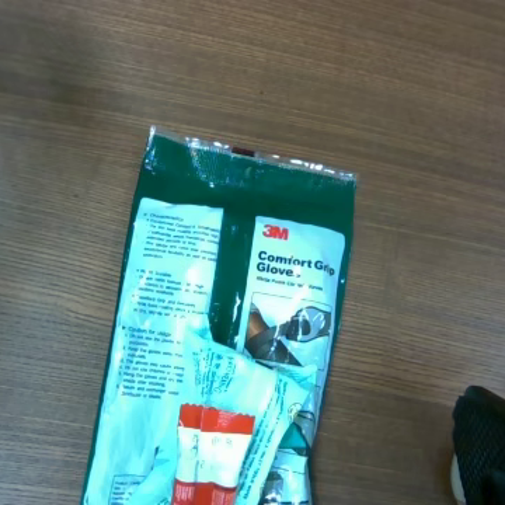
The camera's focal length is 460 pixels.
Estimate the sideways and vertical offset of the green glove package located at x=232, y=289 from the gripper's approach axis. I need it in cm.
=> Right 0.5 centimeters; down 6.4 centimeters
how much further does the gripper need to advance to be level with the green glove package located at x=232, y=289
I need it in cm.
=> 15.9 centimeters
